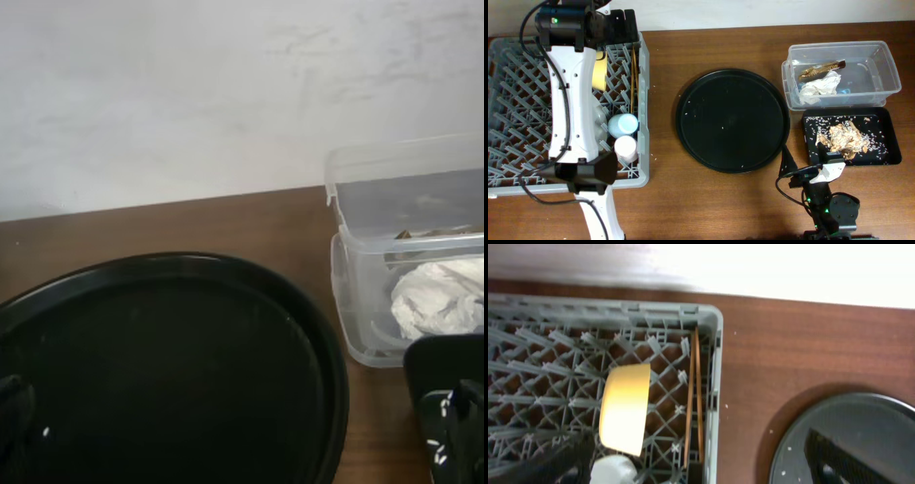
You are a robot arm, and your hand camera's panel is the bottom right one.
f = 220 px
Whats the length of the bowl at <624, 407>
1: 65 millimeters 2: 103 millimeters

2

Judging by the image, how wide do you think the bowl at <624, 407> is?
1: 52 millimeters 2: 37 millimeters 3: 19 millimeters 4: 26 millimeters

1

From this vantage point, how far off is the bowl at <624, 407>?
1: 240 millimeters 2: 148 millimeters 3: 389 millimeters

1

